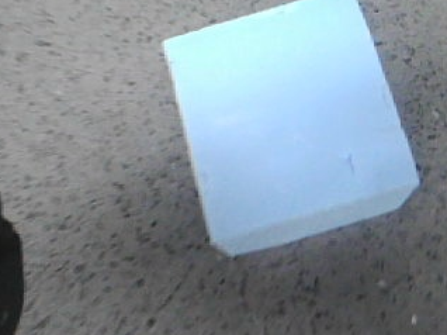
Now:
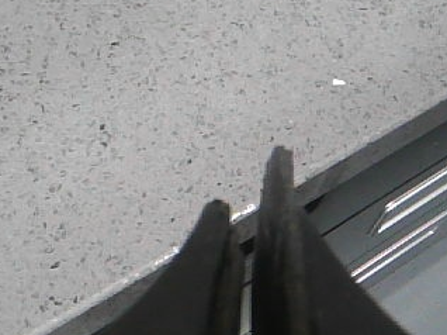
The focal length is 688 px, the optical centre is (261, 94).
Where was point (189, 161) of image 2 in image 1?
out of view
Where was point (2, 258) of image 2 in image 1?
out of view
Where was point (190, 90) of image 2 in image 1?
out of view
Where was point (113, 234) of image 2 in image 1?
out of view
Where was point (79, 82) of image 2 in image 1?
out of view
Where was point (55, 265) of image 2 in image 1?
out of view
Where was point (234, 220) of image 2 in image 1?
out of view
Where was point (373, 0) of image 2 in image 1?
out of view
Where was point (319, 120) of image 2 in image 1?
out of view
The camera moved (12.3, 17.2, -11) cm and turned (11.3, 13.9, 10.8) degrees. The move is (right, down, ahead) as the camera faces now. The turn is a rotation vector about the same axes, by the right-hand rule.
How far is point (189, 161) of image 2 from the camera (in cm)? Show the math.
Same point in image 1: out of view, so can't triangulate
Depth ≈ 28.6 cm
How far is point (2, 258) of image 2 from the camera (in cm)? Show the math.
Same point in image 1: out of view, so can't triangulate
Depth ≈ 26.3 cm
